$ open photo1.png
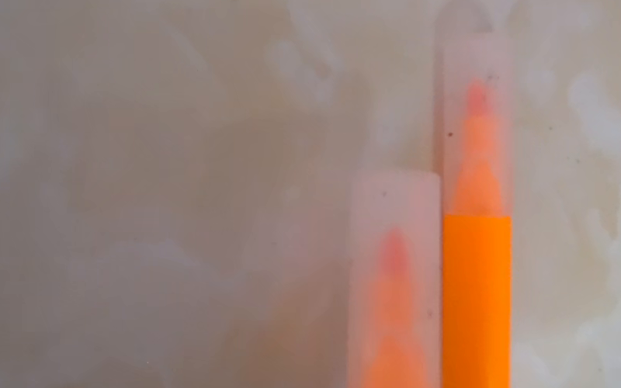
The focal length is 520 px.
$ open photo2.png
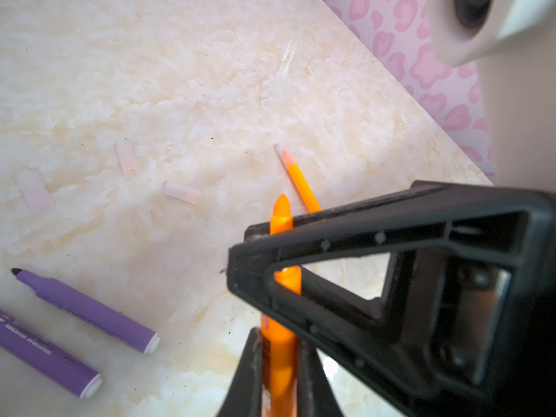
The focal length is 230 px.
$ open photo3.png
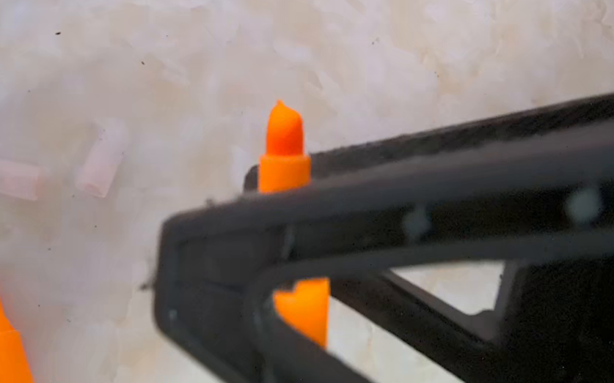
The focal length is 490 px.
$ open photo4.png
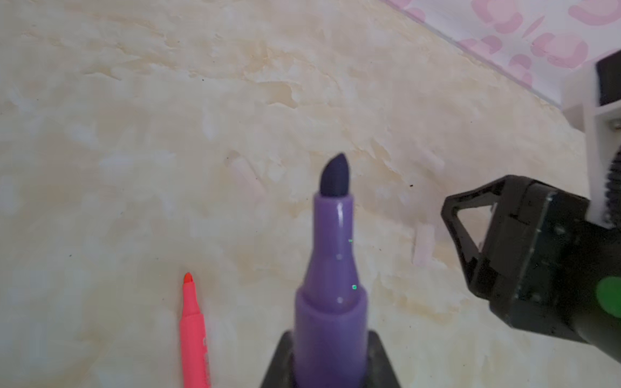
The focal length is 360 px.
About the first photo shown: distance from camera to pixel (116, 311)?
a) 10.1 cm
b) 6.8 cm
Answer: a
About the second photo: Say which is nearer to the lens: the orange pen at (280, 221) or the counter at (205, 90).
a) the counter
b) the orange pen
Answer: b
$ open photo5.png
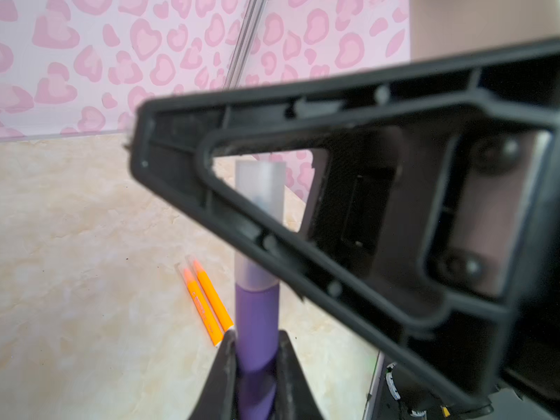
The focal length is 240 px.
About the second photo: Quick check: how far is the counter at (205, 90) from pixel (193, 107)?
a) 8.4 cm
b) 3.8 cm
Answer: b
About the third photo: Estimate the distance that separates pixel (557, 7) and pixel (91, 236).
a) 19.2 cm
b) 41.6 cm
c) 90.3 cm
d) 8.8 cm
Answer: b
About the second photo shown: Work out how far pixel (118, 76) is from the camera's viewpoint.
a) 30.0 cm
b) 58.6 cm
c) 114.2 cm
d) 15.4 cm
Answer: a
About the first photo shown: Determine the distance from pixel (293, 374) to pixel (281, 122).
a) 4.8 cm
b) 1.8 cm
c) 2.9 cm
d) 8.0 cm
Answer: a
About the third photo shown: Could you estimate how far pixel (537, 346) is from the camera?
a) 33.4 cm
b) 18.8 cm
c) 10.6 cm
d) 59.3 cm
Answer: c
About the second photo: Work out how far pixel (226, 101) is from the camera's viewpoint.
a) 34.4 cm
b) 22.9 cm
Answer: a
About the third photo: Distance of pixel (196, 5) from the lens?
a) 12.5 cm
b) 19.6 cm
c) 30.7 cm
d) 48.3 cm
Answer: c
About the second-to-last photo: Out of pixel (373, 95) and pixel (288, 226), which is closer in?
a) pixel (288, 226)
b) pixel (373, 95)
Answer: a
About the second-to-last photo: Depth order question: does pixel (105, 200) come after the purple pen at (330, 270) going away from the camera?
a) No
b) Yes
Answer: b
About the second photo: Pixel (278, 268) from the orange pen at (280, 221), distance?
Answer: 1.8 cm
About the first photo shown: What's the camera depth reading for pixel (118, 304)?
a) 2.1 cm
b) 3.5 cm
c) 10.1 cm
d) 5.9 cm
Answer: c
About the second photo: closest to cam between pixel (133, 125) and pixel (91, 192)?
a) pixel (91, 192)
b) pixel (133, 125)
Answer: a
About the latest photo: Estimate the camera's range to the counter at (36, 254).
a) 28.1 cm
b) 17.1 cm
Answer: a
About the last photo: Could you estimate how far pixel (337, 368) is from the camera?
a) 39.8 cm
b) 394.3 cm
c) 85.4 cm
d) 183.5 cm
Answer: a
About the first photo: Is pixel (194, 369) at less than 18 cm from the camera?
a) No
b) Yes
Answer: b
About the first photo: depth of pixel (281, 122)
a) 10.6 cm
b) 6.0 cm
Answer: a
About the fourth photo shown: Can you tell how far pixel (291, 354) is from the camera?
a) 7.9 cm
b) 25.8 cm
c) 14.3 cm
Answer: a
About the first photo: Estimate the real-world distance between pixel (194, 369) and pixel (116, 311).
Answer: 1.8 cm
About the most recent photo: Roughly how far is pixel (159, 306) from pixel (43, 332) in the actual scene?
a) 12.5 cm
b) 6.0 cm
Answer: a
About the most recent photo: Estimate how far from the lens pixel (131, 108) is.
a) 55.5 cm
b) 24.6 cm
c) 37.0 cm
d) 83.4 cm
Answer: a
